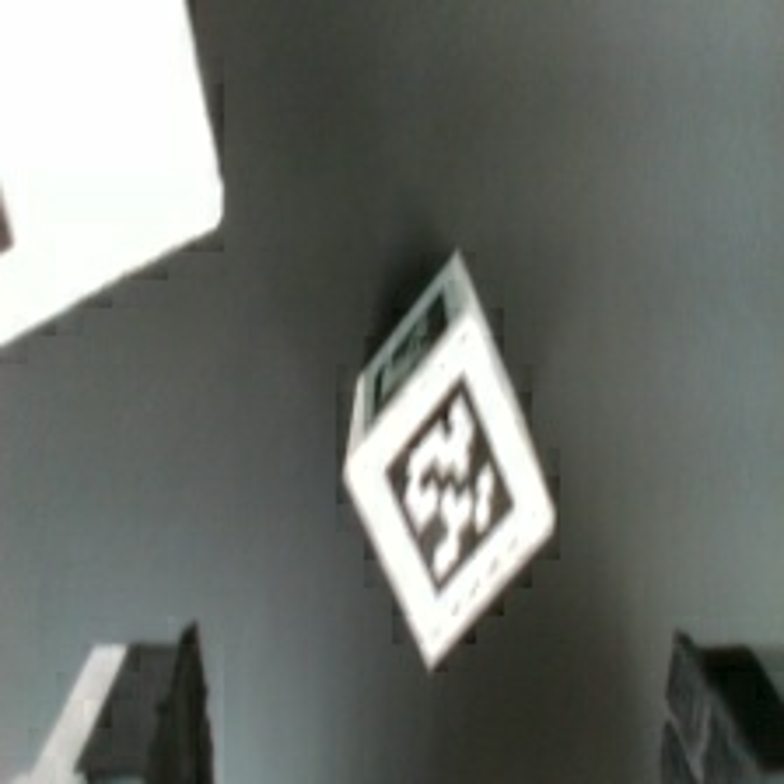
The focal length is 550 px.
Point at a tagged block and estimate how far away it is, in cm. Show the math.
Position in the image: (446, 481)
Edge pixels: (350, 496), (527, 428)
Size in the image = √((527 − 350)² + (496 − 428)²) = 190 px
Physical size ≈ 3.6 cm
Distance from the camera = focal length × physical size ÷ size in the image = 550 × 3.6 ÷ 190 = 10.4 cm
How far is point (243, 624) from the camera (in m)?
0.151
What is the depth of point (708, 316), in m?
0.135
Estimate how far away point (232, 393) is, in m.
0.140
